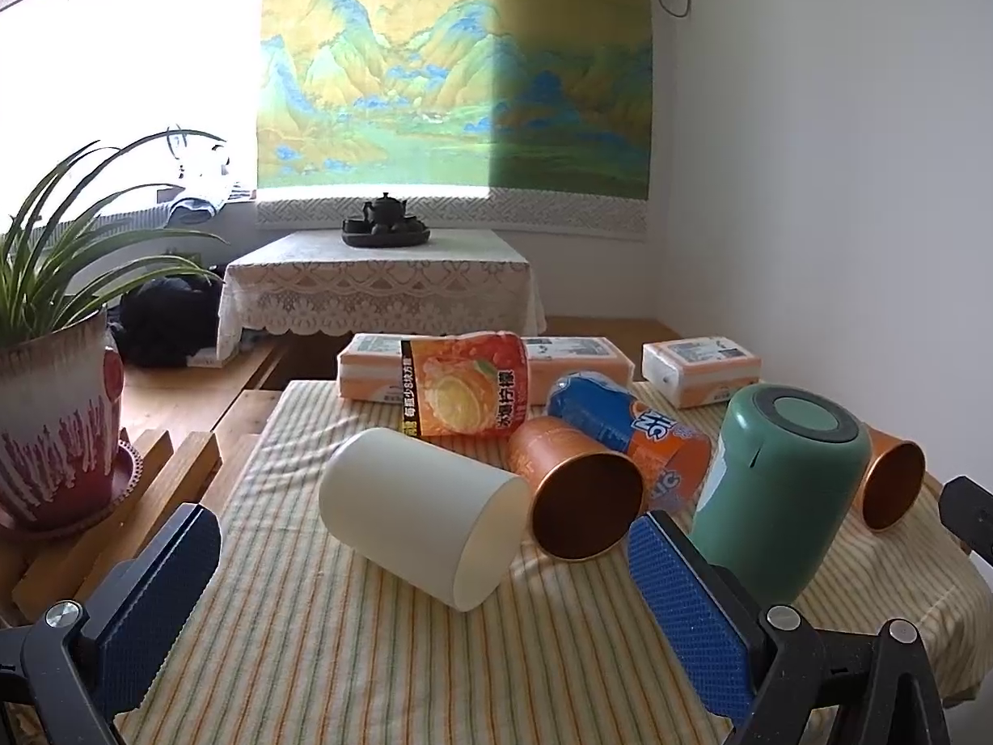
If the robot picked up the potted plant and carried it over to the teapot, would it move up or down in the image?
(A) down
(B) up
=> B
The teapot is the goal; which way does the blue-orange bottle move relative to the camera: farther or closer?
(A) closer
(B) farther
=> B
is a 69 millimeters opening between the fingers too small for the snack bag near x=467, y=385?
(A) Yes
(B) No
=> A
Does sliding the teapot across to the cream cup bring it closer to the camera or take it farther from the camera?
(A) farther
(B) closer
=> B
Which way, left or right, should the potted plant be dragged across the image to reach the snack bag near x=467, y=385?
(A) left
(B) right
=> B
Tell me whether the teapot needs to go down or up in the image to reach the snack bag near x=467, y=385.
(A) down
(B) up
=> A
